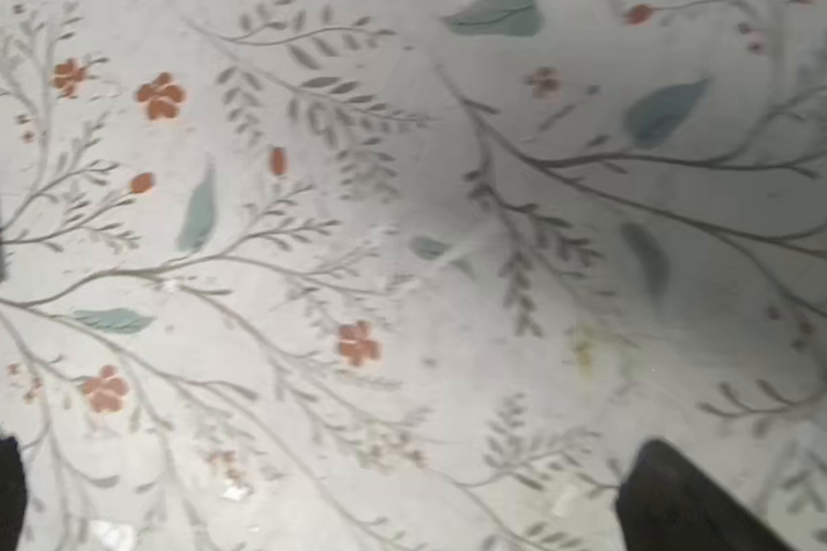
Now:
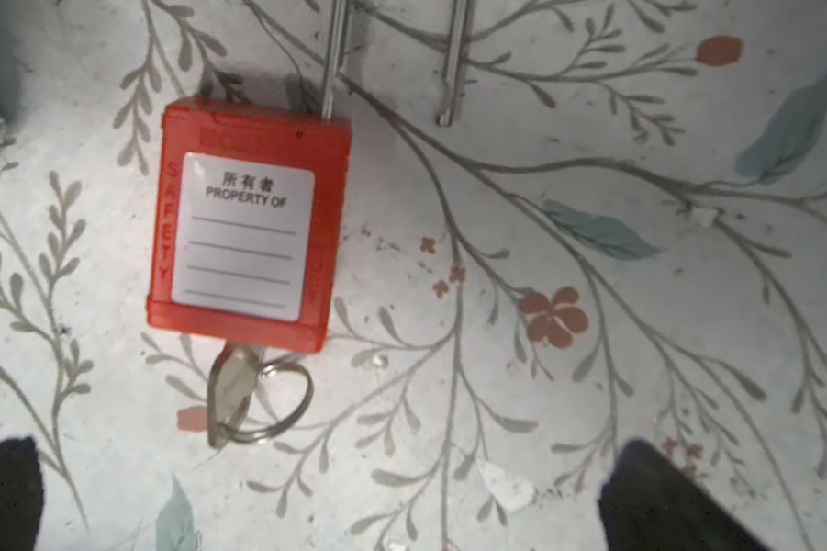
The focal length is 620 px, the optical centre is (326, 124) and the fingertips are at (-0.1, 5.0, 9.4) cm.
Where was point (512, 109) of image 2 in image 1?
[38, 261]
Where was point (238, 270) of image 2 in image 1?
out of view
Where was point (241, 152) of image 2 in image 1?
out of view
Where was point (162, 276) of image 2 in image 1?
out of view
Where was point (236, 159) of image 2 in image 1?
out of view
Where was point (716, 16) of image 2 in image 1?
[133, 165]
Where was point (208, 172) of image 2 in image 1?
out of view
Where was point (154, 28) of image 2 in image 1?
out of view
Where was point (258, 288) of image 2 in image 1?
out of view
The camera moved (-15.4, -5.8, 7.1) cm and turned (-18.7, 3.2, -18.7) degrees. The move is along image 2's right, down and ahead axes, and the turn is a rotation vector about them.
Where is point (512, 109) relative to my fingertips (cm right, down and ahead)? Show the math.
Match in image 1: (38, 261)
Lens distortion: small
Without the rotation = (38, 261) rotated by (18.7, -3.2, 18.7) degrees = (-4, -48)
Shift in x = -4 - 512 = -516 px
Pixels from centre = -4 - 326 = -330 px
Depth = (focal length * move right - pixels from centre * move ahead) / shift = (620 * (-15.4) - (-330) * 7.1) / (-516) = (-9548 - (-2343)) / (-516) = -7205 / (-516) = 14.0 cm
Right of the camera = (x - centre x) * depth / focal length = (512 - 326) * 14.0 / 620 = 4.2 cm
Down from the camera = (y - centre y) * depth / focal length = (109 - 124) * 14.0 / 620 = -0.3 cm
Offset = (right, down, depth) - fingertips = (4.2, -0.3, 14.0) - (-0.1, 5.0, 9.4) = (4.3, -5.3, 4.6) cm
Is that point where the fingertips would close? no
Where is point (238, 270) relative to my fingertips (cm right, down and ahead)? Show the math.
Match in image 1: out of view, so can't triangulate
Estimated depth ≈ 13.1 cm
Right of the camera ≈ -1.9 cm
Down from the camera ≈ 2.9 cm
Offset = (right, down, depth) - fingertips = (-1.9, 2.9, 13.1) - (-0.1, 5.0, 9.4) = (-1.8, -2.1, 3.7) cm
Is that point where the fingertips would close? no
